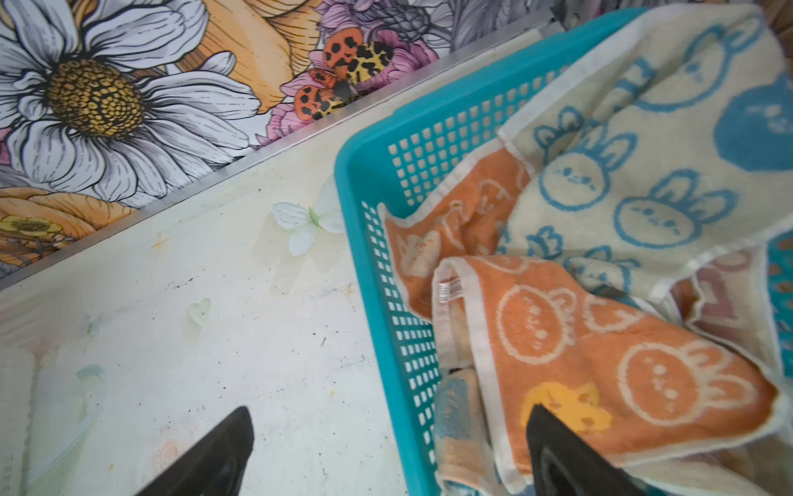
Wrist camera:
Question: the depth at the orange bunny-print towel at (656, 395)? In cm, please.
Answer: Approx. 18.6 centimetres.

Question: Please say if the orange bunny-print towel at (656, 395) is on the left or right of the tool.
Answer: Right.

Question: What forward advance puts the fingertips level with the teal basket at (395, 160)? In cm, please.
Answer: Approx. 20.3 centimetres.

